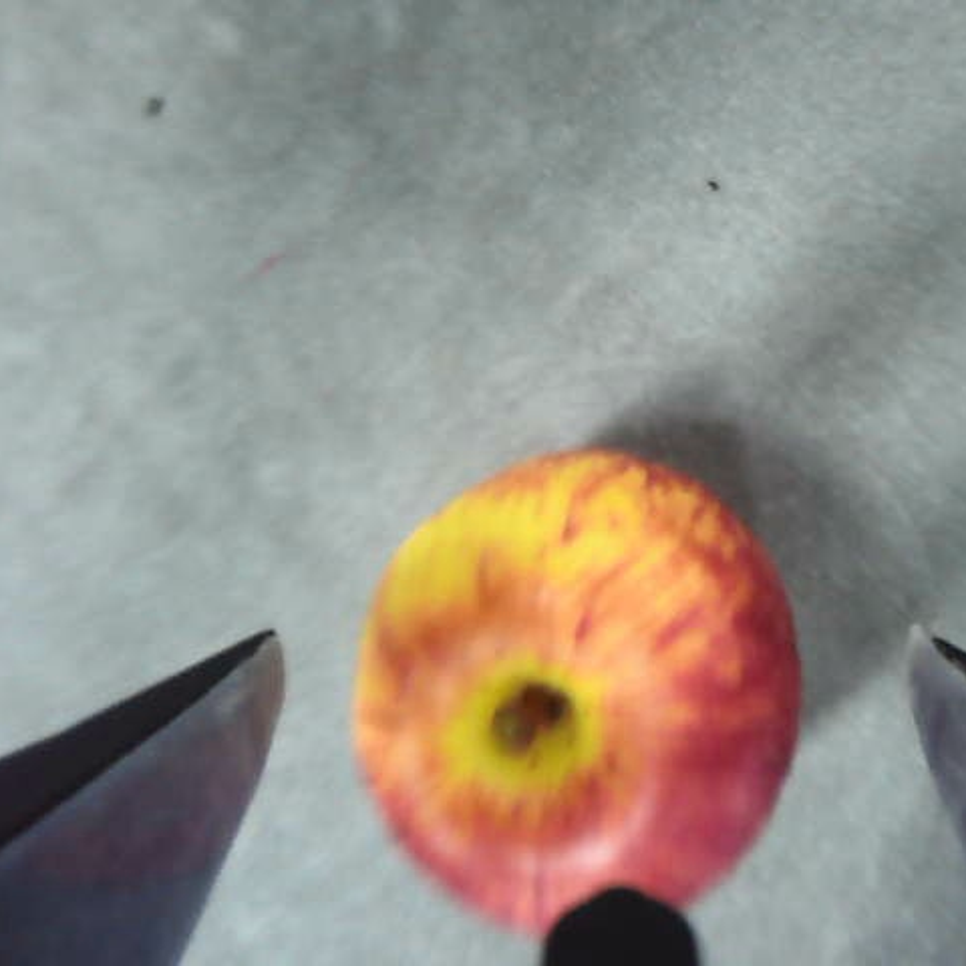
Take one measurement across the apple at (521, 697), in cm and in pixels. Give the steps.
Physical span ≈ 6.8 cm
Opposite edges: (355, 731), (793, 644)
Span in the image = sqrt((793 - 355)^2 + (731 - 644)^2) = 447 px
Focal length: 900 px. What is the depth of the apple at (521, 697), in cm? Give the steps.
Depth = focal length * physical span / span in the image = 900 * 6.8 / 447 = 13.7 cm
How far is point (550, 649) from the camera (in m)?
0.13
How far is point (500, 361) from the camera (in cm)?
19.0
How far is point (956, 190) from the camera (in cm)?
17.4
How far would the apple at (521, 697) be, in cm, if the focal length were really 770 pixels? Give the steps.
Depth = focal length * physical span / span in the image = 770 * 6.8 / 447 = 11.7 cm
